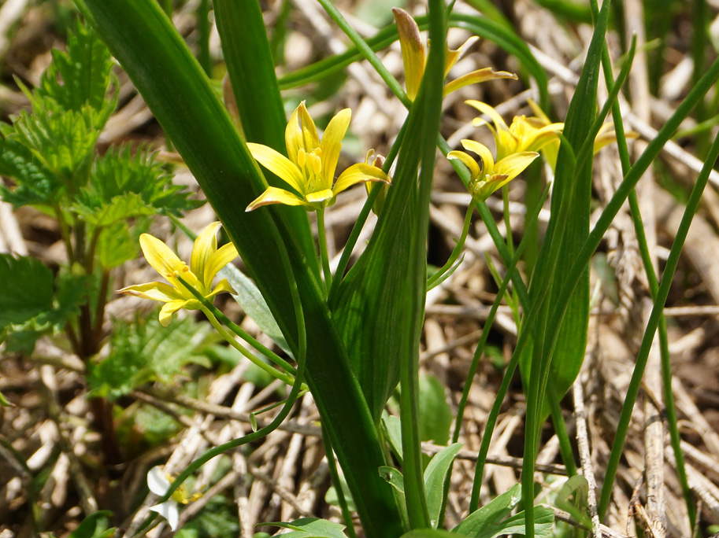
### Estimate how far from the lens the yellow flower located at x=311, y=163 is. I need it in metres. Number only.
0.267

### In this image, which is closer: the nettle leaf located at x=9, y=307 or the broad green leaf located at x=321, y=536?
broad green leaf

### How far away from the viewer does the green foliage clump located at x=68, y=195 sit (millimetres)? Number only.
330

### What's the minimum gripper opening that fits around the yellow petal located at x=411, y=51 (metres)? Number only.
0.005

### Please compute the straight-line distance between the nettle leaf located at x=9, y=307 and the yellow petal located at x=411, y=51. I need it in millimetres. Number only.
128

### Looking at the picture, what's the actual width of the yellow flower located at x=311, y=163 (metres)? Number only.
0.028

